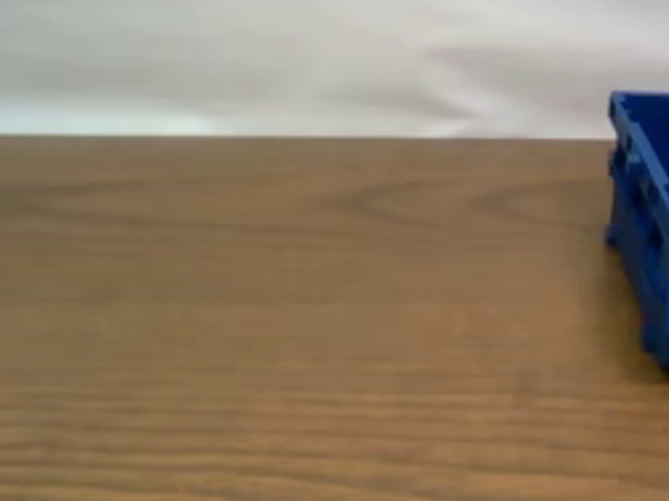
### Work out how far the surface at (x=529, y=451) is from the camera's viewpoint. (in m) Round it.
Around 0.34 metres.

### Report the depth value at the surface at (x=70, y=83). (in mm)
Around 606 millimetres.

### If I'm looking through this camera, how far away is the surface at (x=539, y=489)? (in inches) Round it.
Around 12 inches.

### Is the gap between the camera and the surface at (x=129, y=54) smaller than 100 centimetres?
Yes.

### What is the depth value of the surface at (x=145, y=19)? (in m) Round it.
Around 0.58 metres.

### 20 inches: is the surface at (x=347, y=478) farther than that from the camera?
No.

